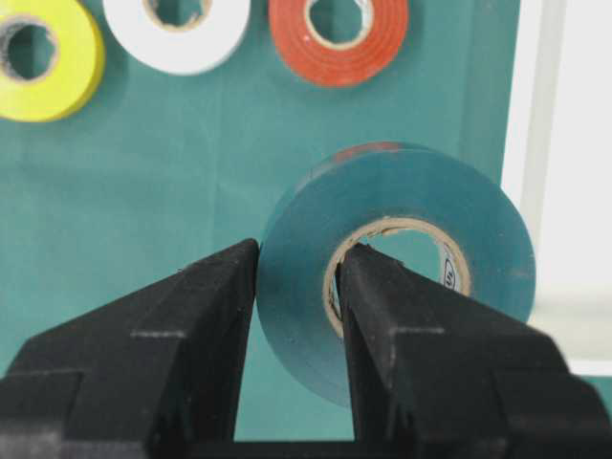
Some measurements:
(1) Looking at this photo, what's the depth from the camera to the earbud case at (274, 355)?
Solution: Can't see any earbud case
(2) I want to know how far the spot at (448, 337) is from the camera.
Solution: 0.089 m
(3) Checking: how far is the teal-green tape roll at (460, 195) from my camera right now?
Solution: 0.147 m
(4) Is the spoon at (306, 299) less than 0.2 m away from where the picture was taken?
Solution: Spoon not visible
